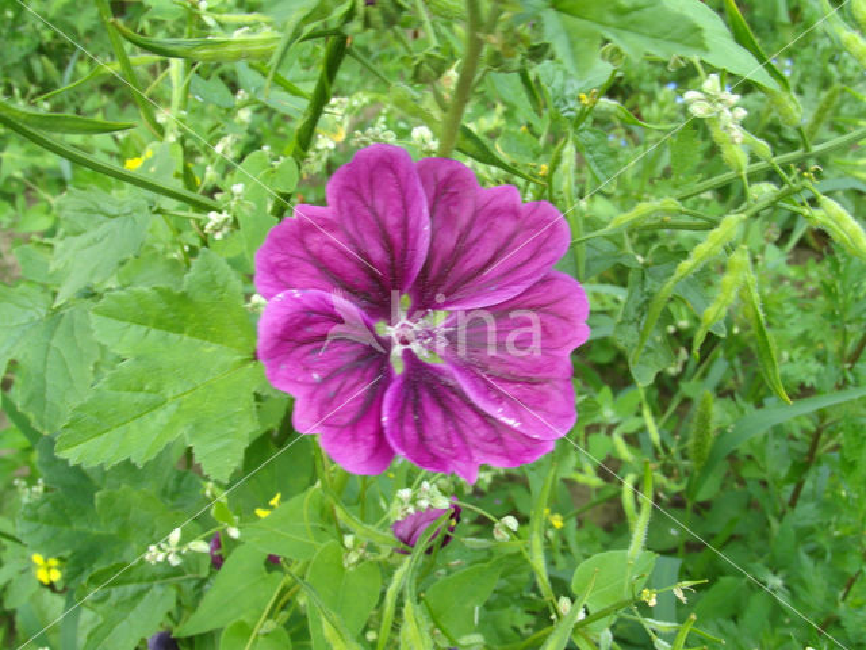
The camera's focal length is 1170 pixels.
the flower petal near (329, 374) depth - 7.8 inches
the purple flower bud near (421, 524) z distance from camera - 9.5 inches
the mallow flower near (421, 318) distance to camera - 8.4 inches
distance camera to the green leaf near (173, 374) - 8.3 inches
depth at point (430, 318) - 8.4 inches
